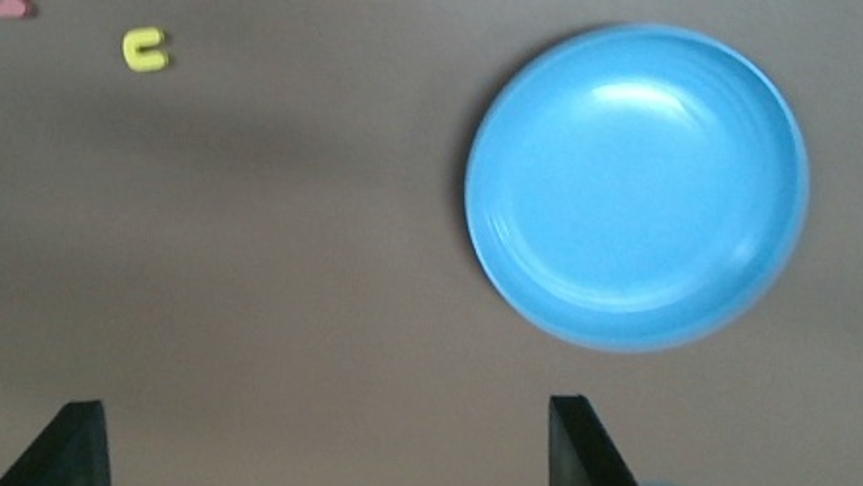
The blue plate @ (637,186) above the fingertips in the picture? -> yes
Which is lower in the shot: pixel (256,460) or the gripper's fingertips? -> pixel (256,460)
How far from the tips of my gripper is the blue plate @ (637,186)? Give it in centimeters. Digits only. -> 33.6
